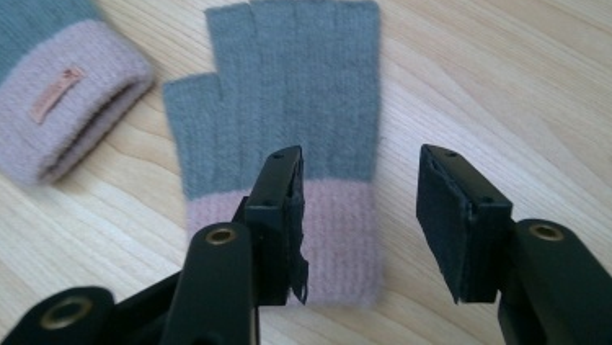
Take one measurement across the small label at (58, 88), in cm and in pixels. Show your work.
Physical size ≈ 3.1 cm
Edge pixels: (33, 117), (78, 67)
Size in pixels = √((78 − 33)² + (117 − 67)²) = 67 px
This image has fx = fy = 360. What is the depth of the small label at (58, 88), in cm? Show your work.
Depth = focal length × physical size ÷ size in pixels = 360 × 3.1 ÷ 67 = 16.7 cm
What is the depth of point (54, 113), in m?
0.166
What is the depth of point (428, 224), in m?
0.095
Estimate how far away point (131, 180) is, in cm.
17.3
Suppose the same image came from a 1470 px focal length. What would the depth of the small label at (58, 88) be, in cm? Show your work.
Depth = focal length × physical size ÷ size in pixels = 1470 × 3.1 ÷ 67 = 68.0 cm
